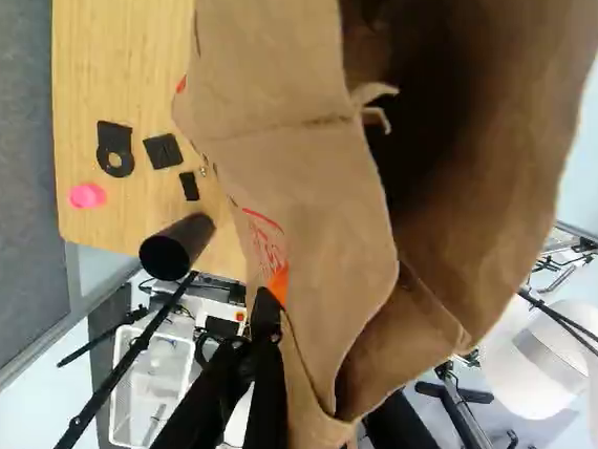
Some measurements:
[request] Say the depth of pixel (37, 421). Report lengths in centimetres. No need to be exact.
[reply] 167 centimetres
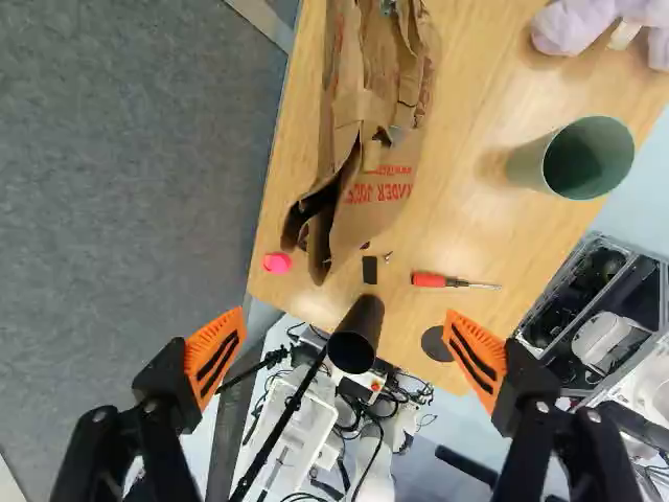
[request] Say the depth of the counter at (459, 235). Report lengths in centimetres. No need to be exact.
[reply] 48 centimetres
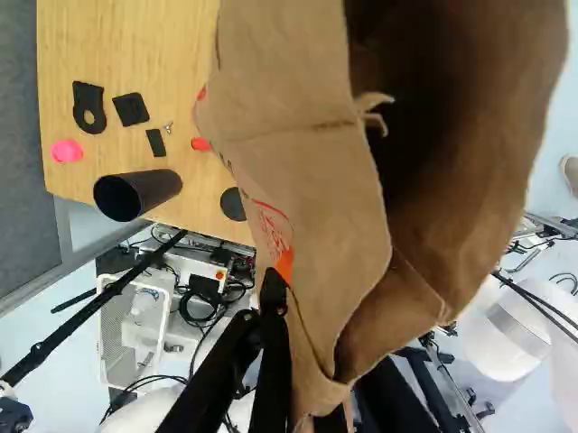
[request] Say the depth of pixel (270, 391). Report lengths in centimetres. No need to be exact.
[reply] 9 centimetres
